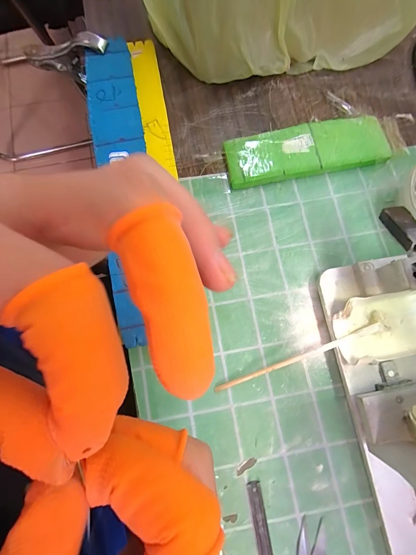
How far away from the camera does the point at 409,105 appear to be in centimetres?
32.2

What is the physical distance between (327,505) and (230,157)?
1.126 ft

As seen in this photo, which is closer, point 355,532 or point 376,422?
point 376,422

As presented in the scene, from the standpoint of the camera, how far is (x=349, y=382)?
9.13 inches

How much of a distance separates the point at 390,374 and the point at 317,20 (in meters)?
0.366

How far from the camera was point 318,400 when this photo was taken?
24.9 cm

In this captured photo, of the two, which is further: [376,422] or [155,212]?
[376,422]

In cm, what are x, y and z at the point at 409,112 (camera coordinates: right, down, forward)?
(24.4, -20.0, 31.8)

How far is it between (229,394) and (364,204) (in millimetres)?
251

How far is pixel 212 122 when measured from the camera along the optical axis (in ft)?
1.020

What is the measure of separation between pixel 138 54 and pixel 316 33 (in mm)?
206

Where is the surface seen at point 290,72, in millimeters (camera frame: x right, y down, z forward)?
(102, -254, 325)

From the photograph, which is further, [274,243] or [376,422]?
[274,243]

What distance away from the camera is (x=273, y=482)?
232mm

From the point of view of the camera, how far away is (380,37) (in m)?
0.307

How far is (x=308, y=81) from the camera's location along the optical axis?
0.326 metres

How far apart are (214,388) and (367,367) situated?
13.8cm

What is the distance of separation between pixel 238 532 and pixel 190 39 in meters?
0.479

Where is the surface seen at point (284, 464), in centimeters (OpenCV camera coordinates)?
(6.8, 16.7, 23.5)

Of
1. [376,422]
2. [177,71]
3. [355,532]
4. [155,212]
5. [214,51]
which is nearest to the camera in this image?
[155,212]

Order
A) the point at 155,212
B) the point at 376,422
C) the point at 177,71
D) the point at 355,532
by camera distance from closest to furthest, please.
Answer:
the point at 155,212 → the point at 376,422 → the point at 355,532 → the point at 177,71

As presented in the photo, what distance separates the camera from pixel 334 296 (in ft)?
0.808

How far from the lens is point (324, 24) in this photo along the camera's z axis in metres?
0.288
